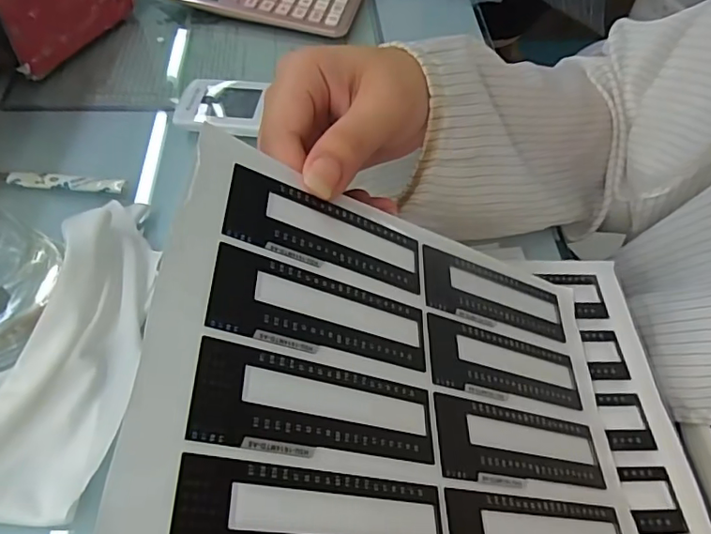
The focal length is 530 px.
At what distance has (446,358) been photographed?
0.705 ft

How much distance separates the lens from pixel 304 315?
181mm

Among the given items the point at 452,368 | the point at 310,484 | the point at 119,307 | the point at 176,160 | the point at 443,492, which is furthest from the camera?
the point at 176,160

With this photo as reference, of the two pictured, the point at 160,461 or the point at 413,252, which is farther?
the point at 413,252

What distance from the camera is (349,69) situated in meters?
0.23

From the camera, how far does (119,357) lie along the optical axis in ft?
0.92

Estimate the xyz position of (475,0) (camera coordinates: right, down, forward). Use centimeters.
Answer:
(12.0, -26.9, 51.6)

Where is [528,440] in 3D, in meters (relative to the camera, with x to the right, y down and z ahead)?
(0.068, 0.068, 0.218)

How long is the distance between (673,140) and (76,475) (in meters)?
0.34

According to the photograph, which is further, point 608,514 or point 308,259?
point 608,514

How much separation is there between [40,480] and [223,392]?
15.1 centimetres

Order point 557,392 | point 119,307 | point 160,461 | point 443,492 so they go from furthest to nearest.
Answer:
point 119,307 > point 557,392 > point 443,492 > point 160,461

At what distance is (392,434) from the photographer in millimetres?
182

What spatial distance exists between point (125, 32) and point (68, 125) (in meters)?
0.12

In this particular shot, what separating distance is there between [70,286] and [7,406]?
62mm

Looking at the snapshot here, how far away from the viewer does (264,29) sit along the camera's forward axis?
46.9 cm

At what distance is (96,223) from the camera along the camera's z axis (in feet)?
0.95

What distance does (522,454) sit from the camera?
0.695ft

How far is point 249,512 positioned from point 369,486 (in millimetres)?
40

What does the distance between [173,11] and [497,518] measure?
1.587ft

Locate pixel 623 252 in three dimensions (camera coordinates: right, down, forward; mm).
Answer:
(166, -9, 333)

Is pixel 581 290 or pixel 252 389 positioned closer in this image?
pixel 252 389

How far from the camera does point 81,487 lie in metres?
0.24
